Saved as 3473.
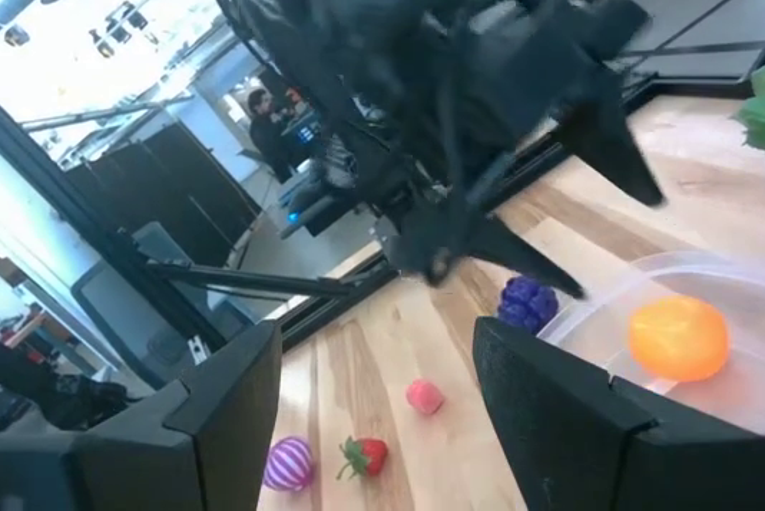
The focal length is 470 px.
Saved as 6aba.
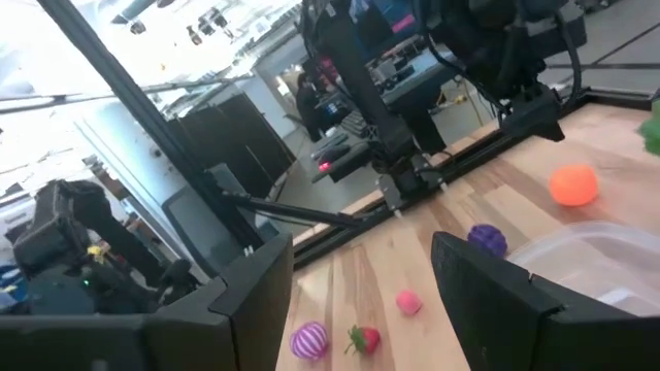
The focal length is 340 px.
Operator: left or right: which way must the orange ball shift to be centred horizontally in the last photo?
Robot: Left.
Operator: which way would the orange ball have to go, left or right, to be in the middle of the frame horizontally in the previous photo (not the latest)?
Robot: Left.
